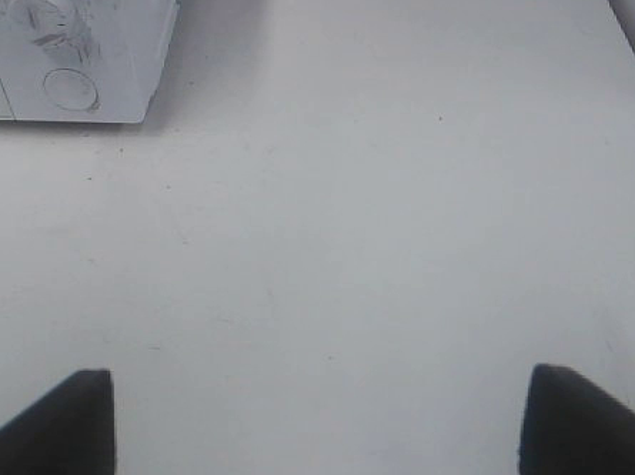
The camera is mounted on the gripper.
1. To line up with the gripper, should the round button at <70, 89> travel right or left across the picture?
[1] left
[2] right
2
2. In the camera's frame, what displacement brings the round button at <70, 89> to where the microwave at <7, 19> is? Give left/right, up/down and forward/back.
[1] 2.5 centimetres right; 3.6 centimetres down; 4.0 centimetres back
[2] 2.5 centimetres right; 3.6 centimetres up; 4.0 centimetres back
[3] 2.5 centimetres left; 3.6 centimetres up; 4.0 centimetres back
[4] 2.5 centimetres left; 3.6 centimetres down; 4.0 centimetres back
3
